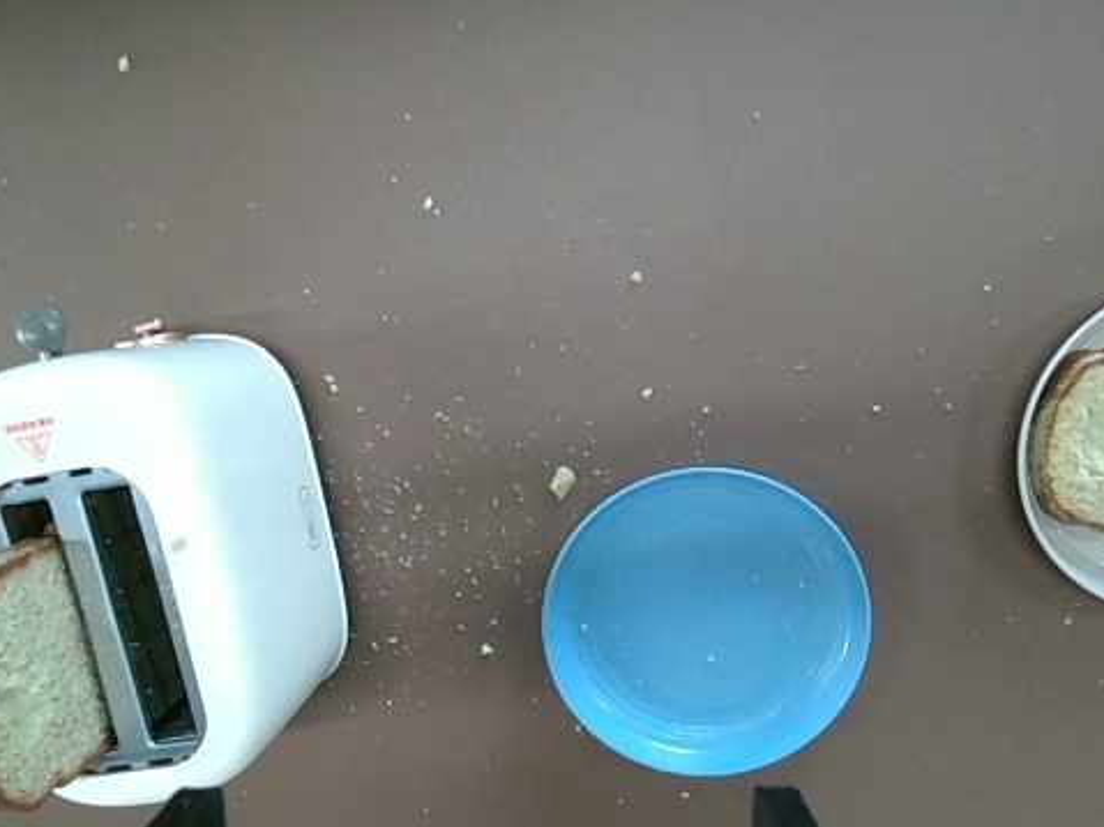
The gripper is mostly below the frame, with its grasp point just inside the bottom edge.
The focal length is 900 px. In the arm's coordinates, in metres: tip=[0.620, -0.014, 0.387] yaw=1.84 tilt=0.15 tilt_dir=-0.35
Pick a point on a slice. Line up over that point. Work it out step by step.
Slice: pixel (1, 666)
Where the gripper would land: (590, 433)
Gap right in the picture: about -0.245 m
Gap up in the picture: about -0.065 m
Picture right, in the arm's axes = (cos(yaw), sin(yaw)) = (cos(1.84), sin(1.84)) = (-0.266, 0.964)
Picture up, in the arm's axes = (-sin(yaw), cos(yaw)) = (-0.964, -0.266)
Move = gap right * picture right + gap up * picture up = -0.245 * (-0.266, 0.964) + (-0.065) * (-0.964, -0.266) = (0.128, -0.219) m
Target = tip + move = (0.620, -0.014) + (0.128, -0.219) = (0.748, -0.233) m
Length of the move = sqrt(0.128^2 + (-0.219)^2) = 0.254 m
Already lined up (within 0.02 m)? 0.254 >= 0.02, so no
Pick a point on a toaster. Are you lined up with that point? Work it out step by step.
Toaster: pixel (160, 448)
Where the gripper would land: (590, 433)
Gap right in the picture: about -0.188 m
Gap up in the picture: about 0.023 m
Picture right, in the arm's axes = (cos(yaw), sin(yaw)) = (cos(1.84), sin(1.84)) = (-0.266, 0.964)
Picture up, in the arm's axes = (-sin(yaw), cos(yaw)) = (-0.964, -0.266)
Move = gap right * picture right + gap up * picture up = -0.188 * (-0.266, 0.964) + 0.023 * (-0.964, -0.266) = (0.028, -0.187) m
Target = tip + move = (0.620, -0.014) + (0.028, -0.187) = (0.648, -0.201) m
Length of the move = sqrt(0.028^2 + (-0.187)^2) = 0.189 m
Lined up (within 0.02 m)? 0.189 >= 0.02, so no
